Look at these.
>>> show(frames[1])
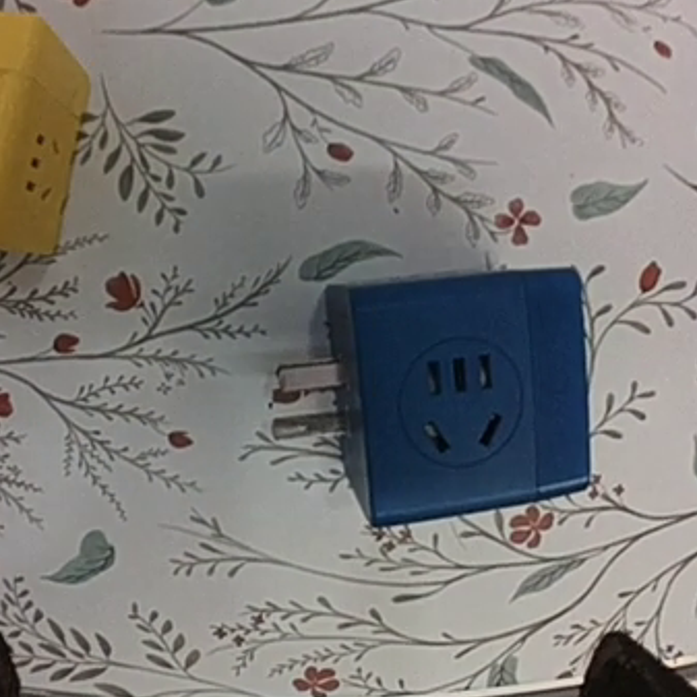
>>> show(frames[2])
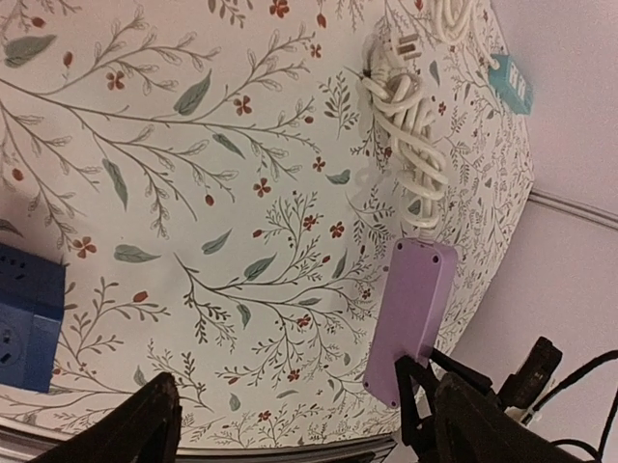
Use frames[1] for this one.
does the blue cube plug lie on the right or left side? right
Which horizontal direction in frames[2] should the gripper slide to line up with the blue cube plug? left
